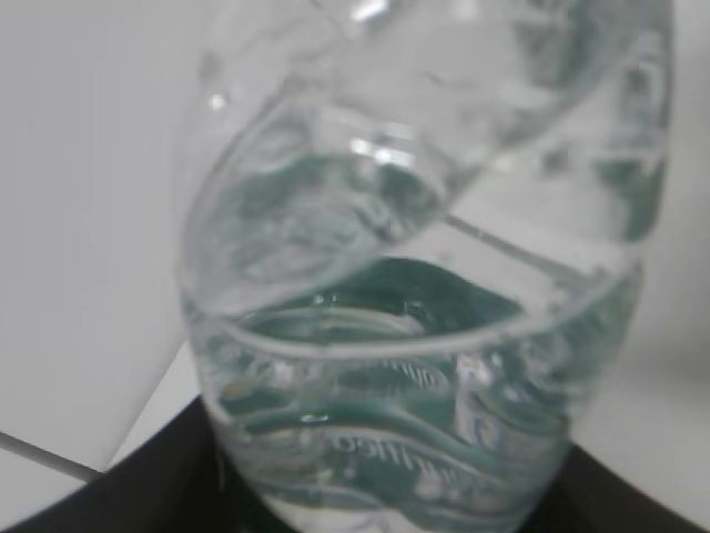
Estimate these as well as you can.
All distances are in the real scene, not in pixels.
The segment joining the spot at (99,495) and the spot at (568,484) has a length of 0.06 m.
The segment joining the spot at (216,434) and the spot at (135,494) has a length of 0.02 m.
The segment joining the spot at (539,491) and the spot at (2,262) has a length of 0.35 m.
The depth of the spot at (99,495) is 0.07 m.
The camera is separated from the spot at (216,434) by 0.09 m.
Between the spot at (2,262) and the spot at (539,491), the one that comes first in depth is the spot at (539,491).
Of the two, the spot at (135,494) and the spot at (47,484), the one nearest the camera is the spot at (135,494).
